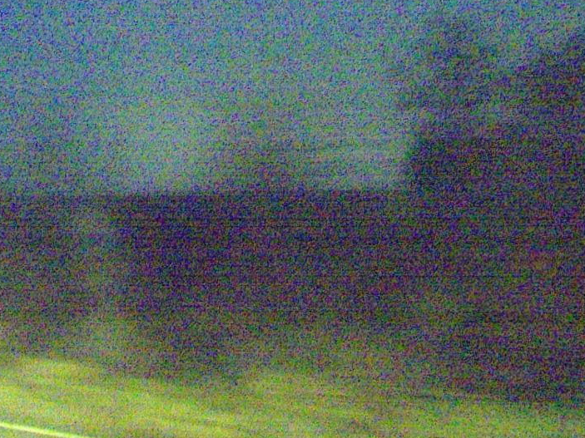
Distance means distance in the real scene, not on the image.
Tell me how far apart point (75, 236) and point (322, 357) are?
491cm

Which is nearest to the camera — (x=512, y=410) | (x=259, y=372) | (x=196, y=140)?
(x=512, y=410)

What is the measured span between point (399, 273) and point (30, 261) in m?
7.49

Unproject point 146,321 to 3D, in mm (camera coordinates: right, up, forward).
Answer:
(-2243, -1524, 12481)

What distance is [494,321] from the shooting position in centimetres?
999

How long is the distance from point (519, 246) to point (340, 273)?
82.7 inches

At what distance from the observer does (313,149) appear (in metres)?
11.1

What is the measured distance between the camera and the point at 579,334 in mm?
8889

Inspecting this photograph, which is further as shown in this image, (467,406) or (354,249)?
(354,249)

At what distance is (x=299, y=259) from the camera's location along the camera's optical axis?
35.4 ft

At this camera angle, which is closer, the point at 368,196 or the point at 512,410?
the point at 512,410

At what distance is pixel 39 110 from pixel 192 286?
17.5 feet

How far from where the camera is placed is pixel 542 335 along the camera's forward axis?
29.8 feet

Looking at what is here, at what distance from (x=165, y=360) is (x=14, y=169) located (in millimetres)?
4942

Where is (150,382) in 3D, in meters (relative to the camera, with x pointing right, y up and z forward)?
(-1.79, -2.00, 10.22)

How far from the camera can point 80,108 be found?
13.5 meters

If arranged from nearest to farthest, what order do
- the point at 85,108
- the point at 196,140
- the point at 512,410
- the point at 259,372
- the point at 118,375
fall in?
the point at 512,410
the point at 259,372
the point at 118,375
the point at 196,140
the point at 85,108

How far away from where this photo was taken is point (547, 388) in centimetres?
860

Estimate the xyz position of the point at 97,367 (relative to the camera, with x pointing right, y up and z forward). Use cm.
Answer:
(-278, -207, 1153)

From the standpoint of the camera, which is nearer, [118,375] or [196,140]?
[118,375]

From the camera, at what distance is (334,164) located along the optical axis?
10567 millimetres

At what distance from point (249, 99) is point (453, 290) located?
12.3 feet

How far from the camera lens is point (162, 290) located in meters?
12.7
